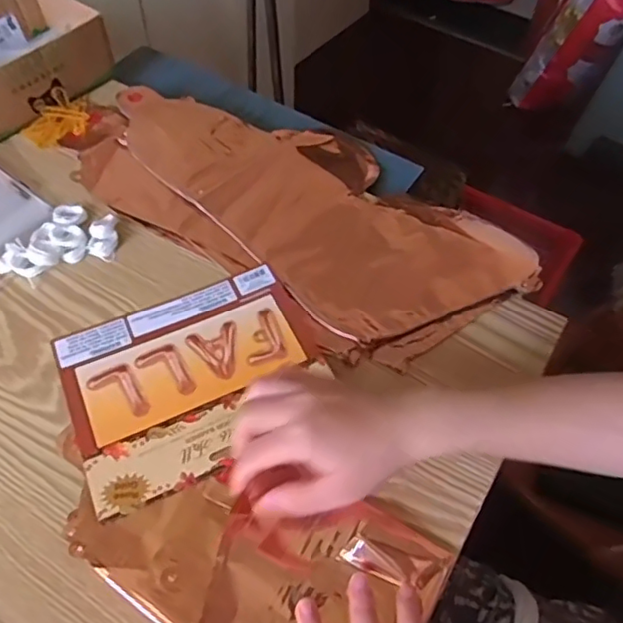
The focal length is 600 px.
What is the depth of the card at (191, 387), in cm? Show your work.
Endpoints: (75, 437), (317, 348)
True size ≈ 20.0 cm
Apparent size = √((317 − 75)² + (437 − 348)²) = 258 px
Distance from the camera = focal length × true size / apparent size = 600 × 20.0 / 258 = 46.5 cm
